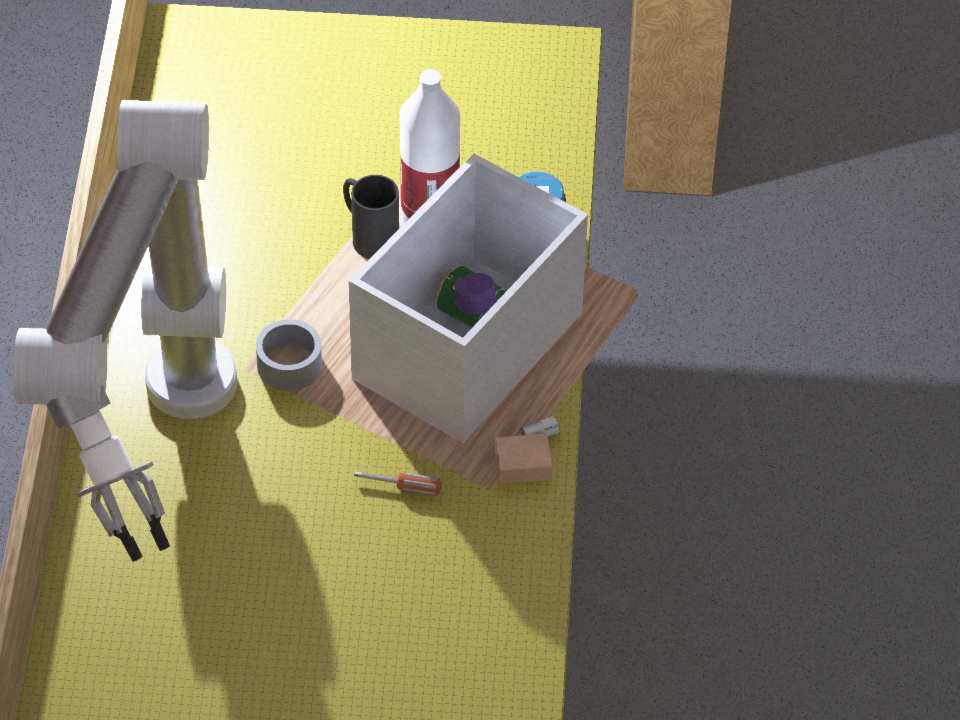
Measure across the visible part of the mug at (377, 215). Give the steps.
Real size ≈ 7.0 cm
Endpoints: (352, 219), (398, 212)
Size in pixels = √((398 − 352)² + (219 − 212)²) = 47 px
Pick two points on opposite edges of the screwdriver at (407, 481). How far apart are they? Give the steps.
Real size ≈ 12.5 cm
Endpoints: (354, 473), (440, 487)
Size in pixels = √((440 − 354)² + (487 − 473)²) = 87 px
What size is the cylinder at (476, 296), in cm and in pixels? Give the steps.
Real size ≈ 6.0 cm
Endpoints: (472, 274), (479, 313)
Size in pixels = √((479 − 472)² + (313 − 274)²) = 40 px
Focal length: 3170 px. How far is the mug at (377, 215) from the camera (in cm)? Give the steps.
Distance from the camera = focal length × real size / size in pixels = 3170 × 7.0 / 47 = 472.1 cm
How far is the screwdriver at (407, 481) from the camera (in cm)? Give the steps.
Distance from the camera = focal length × real size / size in pixels = 3170 × 12.5 / 87 = 455.5 cm
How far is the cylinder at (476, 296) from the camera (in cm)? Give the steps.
Distance from the camera = focal length × real size / size in pixels = 3170 × 6.0 / 40 = 475.5 cm
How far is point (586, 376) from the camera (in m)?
5.73
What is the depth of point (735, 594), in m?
5.44
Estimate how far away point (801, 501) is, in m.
5.57
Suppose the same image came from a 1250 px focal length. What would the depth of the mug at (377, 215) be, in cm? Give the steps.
Distance from the camera = focal length × real size / size in pixels = 1250 × 7.0 / 47 = 186.2 cm
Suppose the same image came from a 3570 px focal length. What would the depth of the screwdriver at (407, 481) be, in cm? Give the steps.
Distance from the camera = focal length × real size / size in pixels = 3570 × 12.5 / 87 = 512.9 cm
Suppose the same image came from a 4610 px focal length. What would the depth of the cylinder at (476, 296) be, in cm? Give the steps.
Distance from the camera = focal length × real size / size in pixels = 4610 × 6.0 / 40 = 691.5 cm
